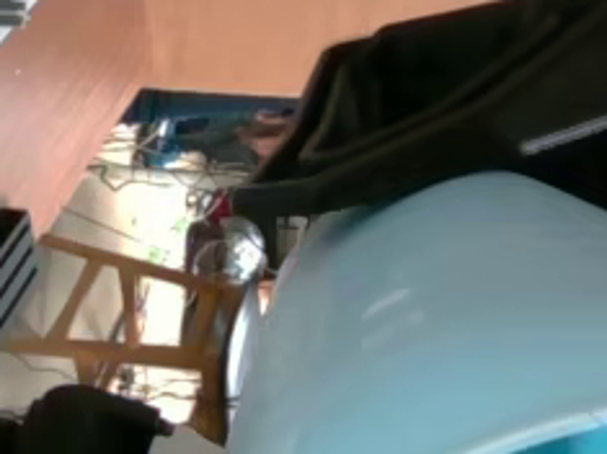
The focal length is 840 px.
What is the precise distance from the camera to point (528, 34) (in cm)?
17.0

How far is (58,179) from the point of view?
27.02 inches

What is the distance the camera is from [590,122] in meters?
0.161

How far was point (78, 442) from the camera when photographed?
40.9 cm

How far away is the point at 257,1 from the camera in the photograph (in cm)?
84.0

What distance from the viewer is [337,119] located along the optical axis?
0.178 m

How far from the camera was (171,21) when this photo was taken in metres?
0.867

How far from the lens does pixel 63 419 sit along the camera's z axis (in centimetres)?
41.6

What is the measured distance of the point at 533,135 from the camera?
161mm
